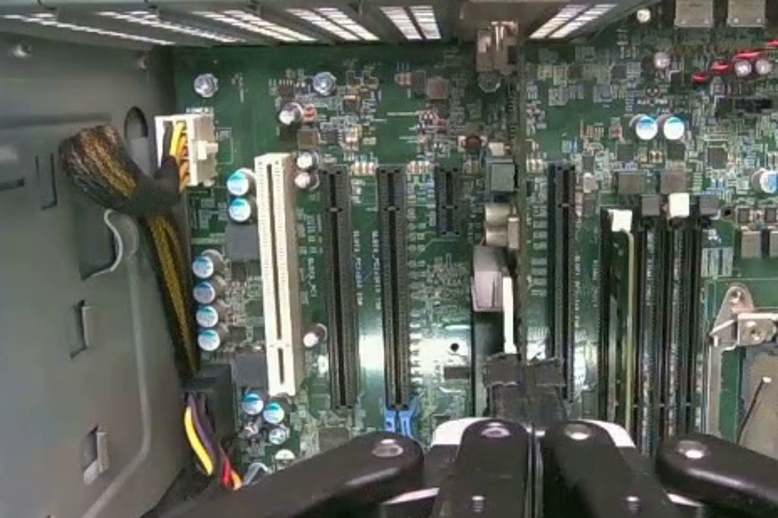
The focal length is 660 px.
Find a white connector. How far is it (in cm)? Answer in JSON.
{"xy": [275, 195], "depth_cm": 22.7}
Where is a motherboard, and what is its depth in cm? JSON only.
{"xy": [659, 217], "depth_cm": 23.4}
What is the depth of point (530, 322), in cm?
24.8
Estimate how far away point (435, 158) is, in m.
0.24
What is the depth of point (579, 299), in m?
0.25
